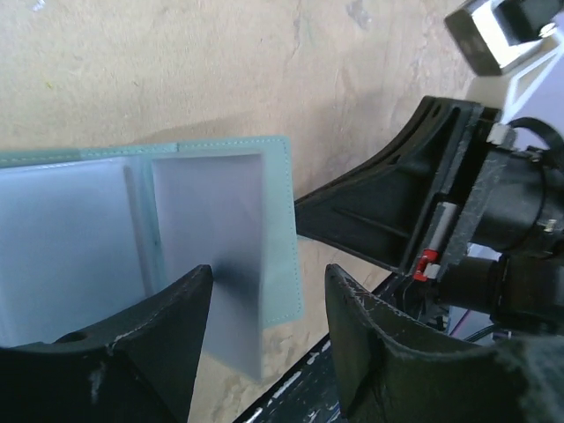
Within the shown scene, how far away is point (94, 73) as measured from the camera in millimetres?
146

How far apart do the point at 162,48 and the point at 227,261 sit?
10.9 centimetres

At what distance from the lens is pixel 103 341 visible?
0.066m

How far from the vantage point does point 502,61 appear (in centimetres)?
17.5

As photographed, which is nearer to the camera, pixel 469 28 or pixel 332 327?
pixel 332 327

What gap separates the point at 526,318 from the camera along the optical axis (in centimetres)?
32.5

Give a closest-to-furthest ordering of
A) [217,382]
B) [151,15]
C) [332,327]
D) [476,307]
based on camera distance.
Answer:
[332,327], [151,15], [217,382], [476,307]

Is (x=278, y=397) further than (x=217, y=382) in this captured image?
Yes

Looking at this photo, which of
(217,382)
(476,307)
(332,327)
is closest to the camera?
(332,327)

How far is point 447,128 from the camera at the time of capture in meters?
0.176

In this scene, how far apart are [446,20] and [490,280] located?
11.03 inches

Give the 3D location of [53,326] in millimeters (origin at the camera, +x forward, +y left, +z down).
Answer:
(142, 98, 47)

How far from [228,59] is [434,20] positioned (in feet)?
1.019

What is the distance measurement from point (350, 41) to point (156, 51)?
0.172 m

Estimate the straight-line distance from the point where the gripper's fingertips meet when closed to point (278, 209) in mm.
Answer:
49

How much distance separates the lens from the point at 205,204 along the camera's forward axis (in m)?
0.152

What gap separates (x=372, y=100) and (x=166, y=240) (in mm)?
225

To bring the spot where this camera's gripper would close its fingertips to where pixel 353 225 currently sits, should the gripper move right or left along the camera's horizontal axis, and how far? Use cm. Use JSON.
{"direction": "right", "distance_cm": 5.0}

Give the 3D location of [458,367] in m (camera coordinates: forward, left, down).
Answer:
(0.044, -0.022, 0.020)

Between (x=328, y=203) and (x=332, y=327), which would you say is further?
(x=328, y=203)

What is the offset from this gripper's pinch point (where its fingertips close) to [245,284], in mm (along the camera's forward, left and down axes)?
(0, 10, 5)

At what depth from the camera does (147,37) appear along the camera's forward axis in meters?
0.161

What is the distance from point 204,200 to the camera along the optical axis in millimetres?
152

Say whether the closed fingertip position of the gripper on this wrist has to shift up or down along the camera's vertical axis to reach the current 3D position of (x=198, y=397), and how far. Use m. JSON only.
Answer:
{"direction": "down", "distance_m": 0.081}

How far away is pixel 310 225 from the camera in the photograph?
0.217m

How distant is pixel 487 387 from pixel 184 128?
17.2 cm

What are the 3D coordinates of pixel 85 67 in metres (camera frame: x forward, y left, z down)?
(0.143, 0.085, -0.062)
